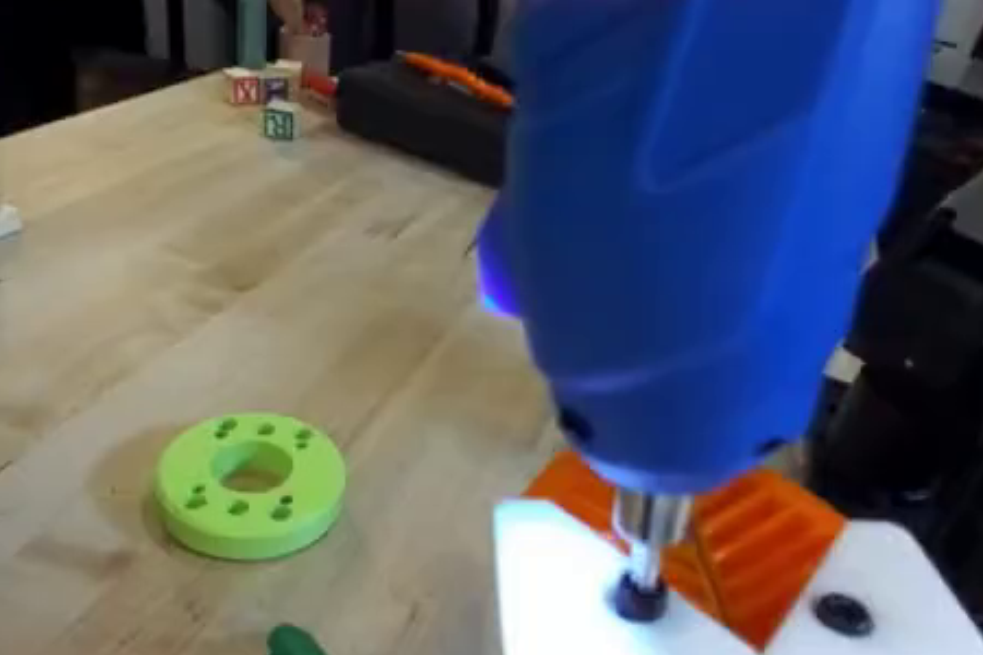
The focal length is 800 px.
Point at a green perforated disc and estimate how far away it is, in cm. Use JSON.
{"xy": [252, 468], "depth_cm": 40.7}
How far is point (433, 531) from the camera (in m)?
0.398
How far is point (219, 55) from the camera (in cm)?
293.6
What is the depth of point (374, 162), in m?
0.805
